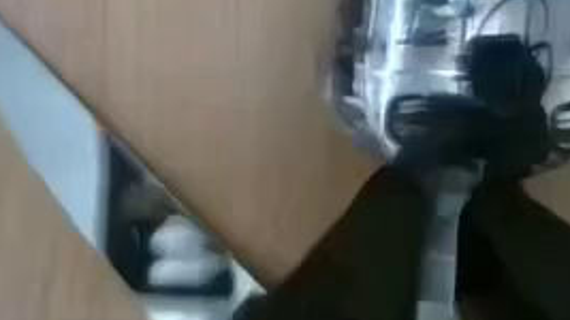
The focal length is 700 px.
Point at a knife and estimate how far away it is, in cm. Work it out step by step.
Position in the image: (167, 254)
Endpoints: (59, 204), (125, 143)
Apparent span = sqrt((125 - 59)^2 + (204 - 143)^2) = 90 px
Actual span: about 1.3 cm
Depth = focal length * actual span / apparent span = 700 * 1.3 / 90 = 10.1 cm
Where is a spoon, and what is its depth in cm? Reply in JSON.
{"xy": [485, 5], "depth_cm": 8.5}
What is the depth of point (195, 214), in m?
0.09
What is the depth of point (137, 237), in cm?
9.4
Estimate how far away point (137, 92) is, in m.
0.09
